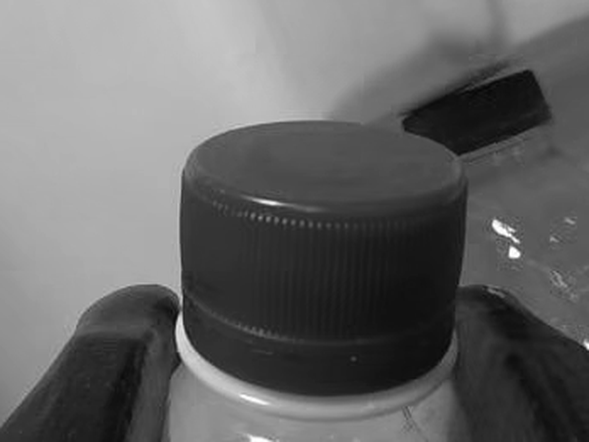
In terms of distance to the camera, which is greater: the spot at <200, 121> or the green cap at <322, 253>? the spot at <200, 121>
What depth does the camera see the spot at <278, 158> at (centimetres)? 7.7 cm
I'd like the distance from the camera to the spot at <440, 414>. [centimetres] 7.6 cm
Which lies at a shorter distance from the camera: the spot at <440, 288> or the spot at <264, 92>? the spot at <440, 288>
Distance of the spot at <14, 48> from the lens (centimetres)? 14.0 cm
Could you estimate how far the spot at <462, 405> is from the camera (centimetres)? 7.9 cm
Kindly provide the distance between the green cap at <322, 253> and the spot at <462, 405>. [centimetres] 2.9 cm
